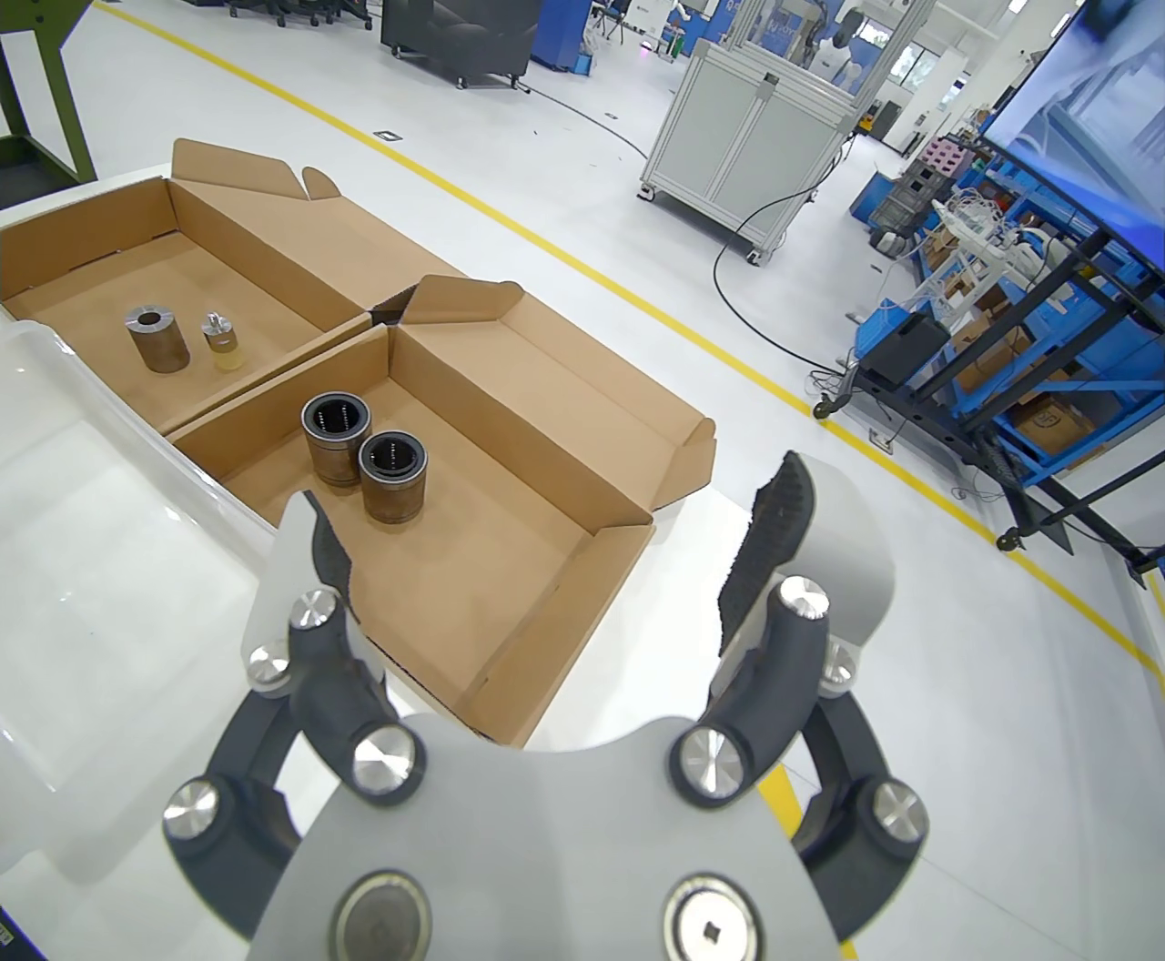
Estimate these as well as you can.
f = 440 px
the bearings width estimate:
1.9 inches.
the cylinder width estimate:
1.6 inches.
true length of the cylinder:
2.4 inches.
the bearings longest dimension:
3.2 inches.
